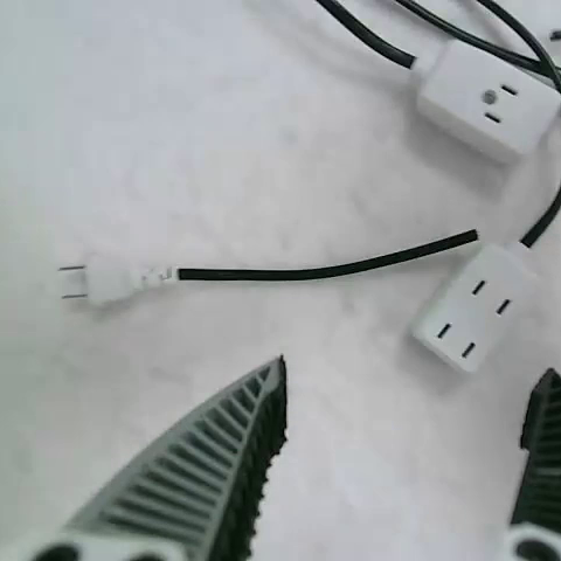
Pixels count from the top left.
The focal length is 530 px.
How wide does the two-outlet block at pixel <476, 309> measure, in m? Just the number. Answer: 0.028
Need depth of the loose plug at pixel <101, 282> from the camera. Measure in m. Just the number. Answer: 0.216
Looking at this picture, how long is the two-outlet block at pixel <476, 309>, in m? Just the number. Answer: 0.048
How far from the camera would you say the two-outlet block at pixel <476, 309> is, in m? Just the number. Answer: 0.205
